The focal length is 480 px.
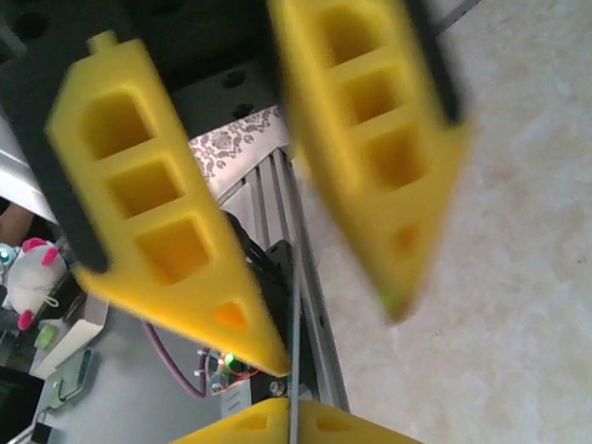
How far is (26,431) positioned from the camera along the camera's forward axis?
69.5 centimetres

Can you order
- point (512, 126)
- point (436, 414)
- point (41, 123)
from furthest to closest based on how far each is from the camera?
1. point (512, 126)
2. point (436, 414)
3. point (41, 123)

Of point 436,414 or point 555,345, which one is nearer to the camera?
point 555,345

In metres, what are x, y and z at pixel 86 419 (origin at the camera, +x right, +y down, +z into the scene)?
(-0.296, 0.279, 0.651)

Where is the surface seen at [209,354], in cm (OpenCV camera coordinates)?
(-9.8, 15.0, 52.9)

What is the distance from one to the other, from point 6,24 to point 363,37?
0.07 metres

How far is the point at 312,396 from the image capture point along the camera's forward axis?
15.62 inches

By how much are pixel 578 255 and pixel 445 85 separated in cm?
28.3

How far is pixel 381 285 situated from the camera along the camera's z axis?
0.09m

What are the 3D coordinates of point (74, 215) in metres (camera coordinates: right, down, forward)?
(-0.038, -0.001, 0.080)

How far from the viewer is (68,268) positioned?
79.9 cm

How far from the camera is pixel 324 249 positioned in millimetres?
508

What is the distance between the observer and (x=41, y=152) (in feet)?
0.26

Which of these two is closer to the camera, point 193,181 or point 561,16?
point 193,181

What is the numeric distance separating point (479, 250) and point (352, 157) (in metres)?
0.32

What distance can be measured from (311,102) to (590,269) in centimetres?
28.9

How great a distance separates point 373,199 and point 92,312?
78.7 cm

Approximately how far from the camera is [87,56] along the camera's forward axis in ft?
0.27

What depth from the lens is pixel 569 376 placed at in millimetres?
276

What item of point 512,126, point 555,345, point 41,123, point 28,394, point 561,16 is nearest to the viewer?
point 41,123

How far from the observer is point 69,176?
0.263 feet

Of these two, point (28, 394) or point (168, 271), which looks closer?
point (168, 271)

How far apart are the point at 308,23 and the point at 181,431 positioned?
1.630ft
